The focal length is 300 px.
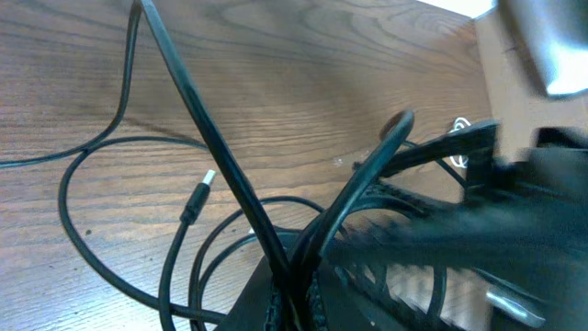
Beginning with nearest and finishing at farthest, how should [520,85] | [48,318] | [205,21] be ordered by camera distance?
[48,318]
[205,21]
[520,85]

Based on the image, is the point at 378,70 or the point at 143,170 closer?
the point at 143,170

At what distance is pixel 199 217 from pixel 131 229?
0.065 m

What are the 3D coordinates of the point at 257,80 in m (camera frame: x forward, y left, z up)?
(0.381, 0.049, 0.109)

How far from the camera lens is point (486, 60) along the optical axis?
737 mm

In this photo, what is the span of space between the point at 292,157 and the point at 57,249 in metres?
0.259

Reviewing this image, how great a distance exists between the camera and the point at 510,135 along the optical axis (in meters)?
0.713

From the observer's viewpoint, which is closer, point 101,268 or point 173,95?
point 101,268

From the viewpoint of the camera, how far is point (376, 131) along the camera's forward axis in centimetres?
49.3

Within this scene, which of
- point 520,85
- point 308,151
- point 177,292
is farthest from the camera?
point 520,85

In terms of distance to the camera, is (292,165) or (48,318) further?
(292,165)

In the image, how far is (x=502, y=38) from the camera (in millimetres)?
705

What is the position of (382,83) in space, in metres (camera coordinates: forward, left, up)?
(0.519, -0.150, 0.144)

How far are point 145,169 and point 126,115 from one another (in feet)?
0.186

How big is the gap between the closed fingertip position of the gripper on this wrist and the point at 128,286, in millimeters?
251

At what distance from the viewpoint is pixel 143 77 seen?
307 millimetres

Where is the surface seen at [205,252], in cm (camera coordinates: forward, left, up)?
(31.8, 9.7, -9.3)

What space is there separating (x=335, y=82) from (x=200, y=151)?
0.237 m

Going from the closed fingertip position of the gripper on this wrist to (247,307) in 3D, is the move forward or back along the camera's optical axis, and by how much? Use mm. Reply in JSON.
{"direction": "back", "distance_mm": 33}

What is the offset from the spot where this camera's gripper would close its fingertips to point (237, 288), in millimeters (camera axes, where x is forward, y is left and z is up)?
(237, 65, -103)

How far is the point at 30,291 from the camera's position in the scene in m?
0.239

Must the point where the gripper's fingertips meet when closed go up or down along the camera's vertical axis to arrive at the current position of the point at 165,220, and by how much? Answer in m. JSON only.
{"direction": "down", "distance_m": 0.021}

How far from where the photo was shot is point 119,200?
0.923 feet

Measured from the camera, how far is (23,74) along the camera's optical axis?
254mm

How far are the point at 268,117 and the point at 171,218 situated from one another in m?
0.168

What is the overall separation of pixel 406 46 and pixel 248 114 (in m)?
0.380

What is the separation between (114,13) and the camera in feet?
0.982
